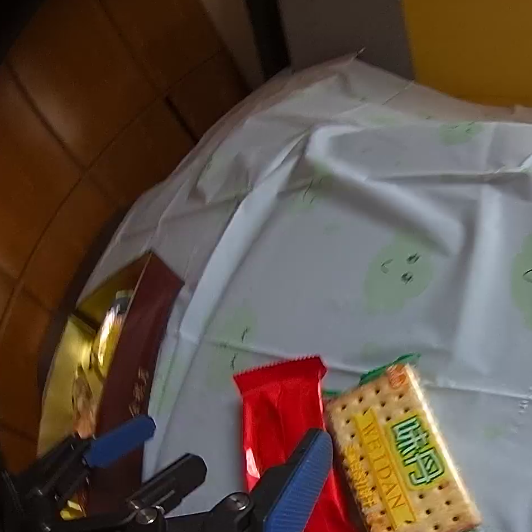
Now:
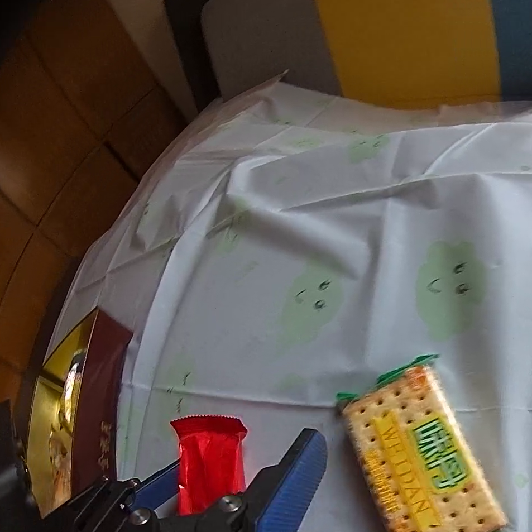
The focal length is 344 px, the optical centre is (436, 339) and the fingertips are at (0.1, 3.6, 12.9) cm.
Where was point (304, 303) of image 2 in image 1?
[390, 274]
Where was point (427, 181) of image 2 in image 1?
[525, 174]
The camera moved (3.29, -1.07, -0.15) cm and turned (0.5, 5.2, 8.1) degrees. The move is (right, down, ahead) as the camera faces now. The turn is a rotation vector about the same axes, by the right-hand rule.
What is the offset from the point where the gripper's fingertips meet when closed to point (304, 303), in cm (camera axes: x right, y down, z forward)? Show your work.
Same point in image 1: (390, 274)
Lens distortion: too large to triangulate
Depth by eye ≈ 21.5 cm
Right of the camera ≈ -8.7 cm
Down from the camera ≈ -2.4 cm
From the fingertips = (right, down, depth) - fingertips = (-8.7, -2.4, 21.5) - (0.1, 3.6, 12.9) = (-8.8, -6.0, 8.6) cm
Would closing now pinch that exact spot? no
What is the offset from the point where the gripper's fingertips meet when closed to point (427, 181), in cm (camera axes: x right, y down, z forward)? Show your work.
Same point in image 1: (525, 174)
Lens distortion: too large to triangulate
Depth by eye ≈ 23.8 cm
Right of the camera ≈ -0.6 cm
Down from the camera ≈ -11.9 cm
From the fingertips = (right, down, depth) - fingertips = (-0.6, -11.9, 23.8) - (0.1, 3.6, 12.9) = (-0.7, -15.5, 10.9) cm
Would closing now pinch that exact spot? no
